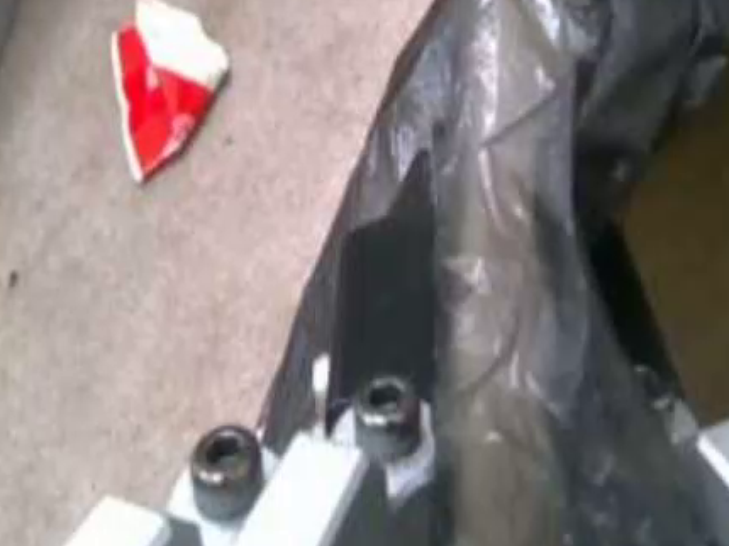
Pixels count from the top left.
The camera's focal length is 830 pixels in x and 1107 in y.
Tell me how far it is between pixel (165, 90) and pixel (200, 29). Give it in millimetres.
Around 68mm, point to point.
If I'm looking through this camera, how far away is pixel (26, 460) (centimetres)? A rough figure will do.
65cm.
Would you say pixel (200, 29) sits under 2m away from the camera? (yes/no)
Yes
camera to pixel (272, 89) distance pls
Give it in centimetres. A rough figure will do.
79cm, roughly.
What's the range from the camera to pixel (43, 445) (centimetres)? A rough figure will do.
It's about 65cm away.
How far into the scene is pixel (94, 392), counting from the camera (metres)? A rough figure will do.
Depth: 0.67m.
